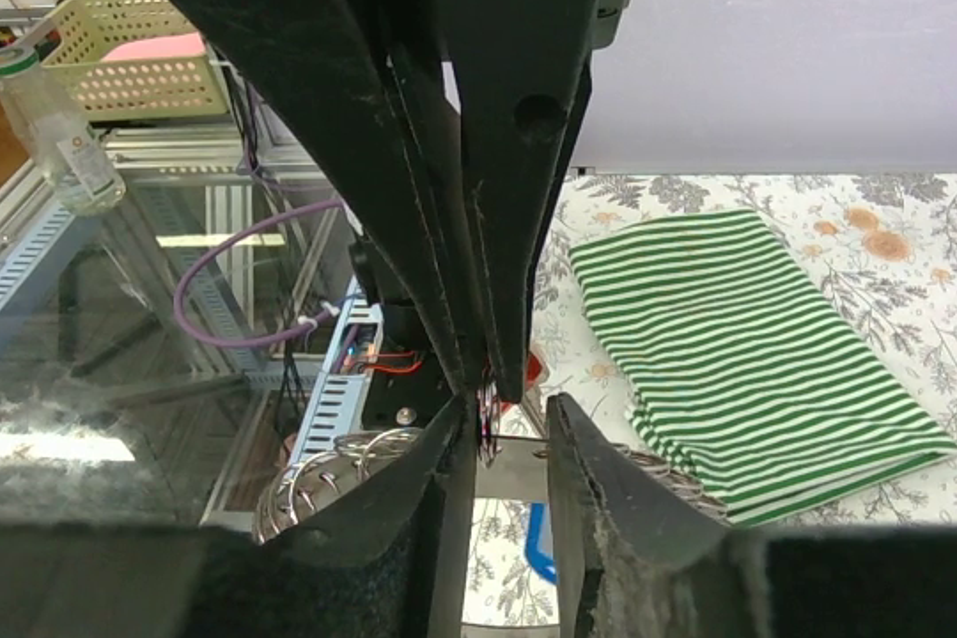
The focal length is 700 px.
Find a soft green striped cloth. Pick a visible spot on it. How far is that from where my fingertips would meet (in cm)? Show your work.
Where the fingertips would meet: pixel (513, 406), depth ≈ 14.9 cm
Soft green striped cloth: pixel (764, 399), depth ≈ 51.2 cm
Ahead = object depth - fingertip depth = 51.2 - 14.9 = 36.3 cm
Right of the fingertips ≈ 18.4 cm
Down from the fingertips ≈ 4.0 cm
Straight-line distance = √(ahead² + right² + down²) = √(36.3² + 18.4² + 4.0²) = 40.9 cm
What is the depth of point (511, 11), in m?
0.082
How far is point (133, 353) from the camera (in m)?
0.605
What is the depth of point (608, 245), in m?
0.604
